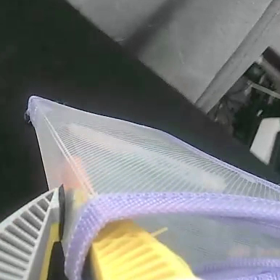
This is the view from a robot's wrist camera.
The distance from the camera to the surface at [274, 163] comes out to 50.4 in.
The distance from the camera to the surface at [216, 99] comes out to 29.9 in.
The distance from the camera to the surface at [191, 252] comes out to 5.7 in.
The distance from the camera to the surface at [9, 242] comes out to 3.6 in.
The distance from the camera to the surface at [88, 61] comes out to 16.3 in.
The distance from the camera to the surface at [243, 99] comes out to 61.7 in.
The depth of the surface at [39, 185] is 13.3 in.
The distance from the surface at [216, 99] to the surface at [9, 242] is 27.8 in.
